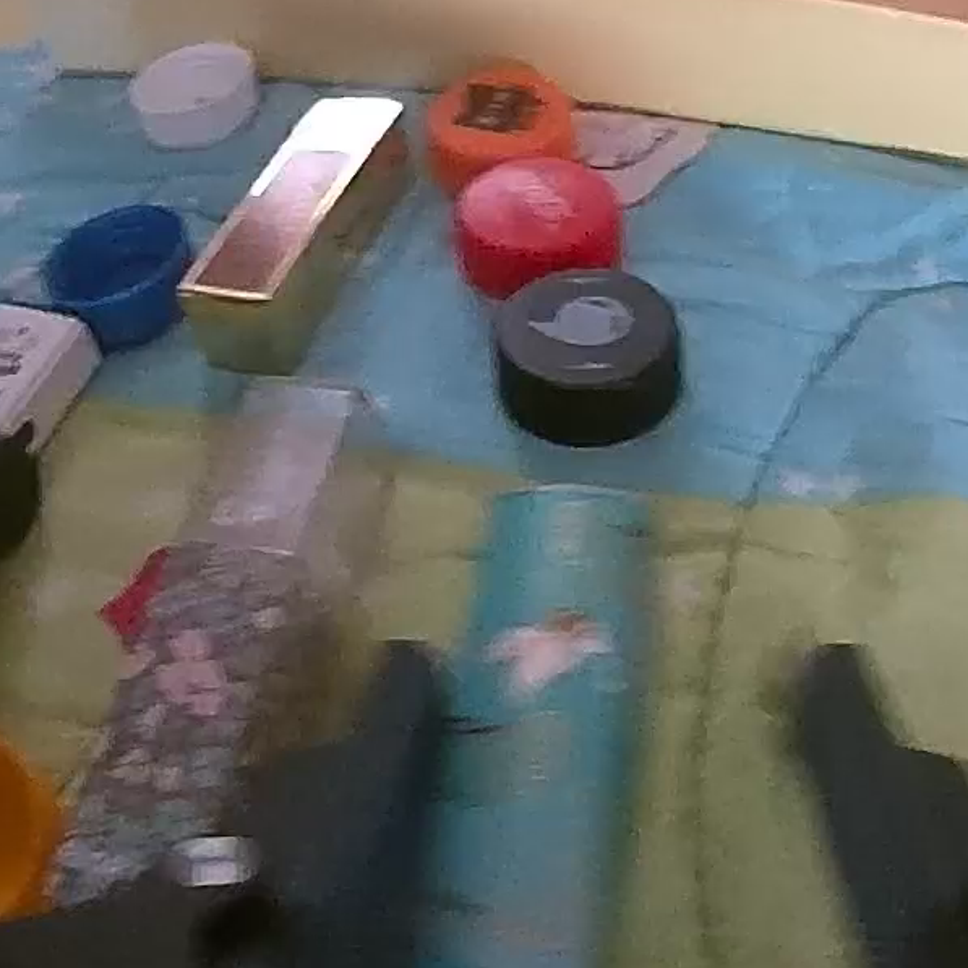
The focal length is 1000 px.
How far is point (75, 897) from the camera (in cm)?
8.9
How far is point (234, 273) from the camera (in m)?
0.157
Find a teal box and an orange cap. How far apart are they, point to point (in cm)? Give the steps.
Teal box: pixel (527, 853), depth ≈ 10.3 cm
Orange cap: pixel (500, 114), depth ≈ 19.3 cm
Offset across the image ≈ 10.9 cm
Depth offset = 19.3 - 10.3 = 9.0 cm
Total distance = √(offset across the image² + depth offset²) = √(10.9² + 9.0²) = 14.1 cm
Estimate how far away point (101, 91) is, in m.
0.227
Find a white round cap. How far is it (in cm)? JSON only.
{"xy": [193, 91], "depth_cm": 20.8}
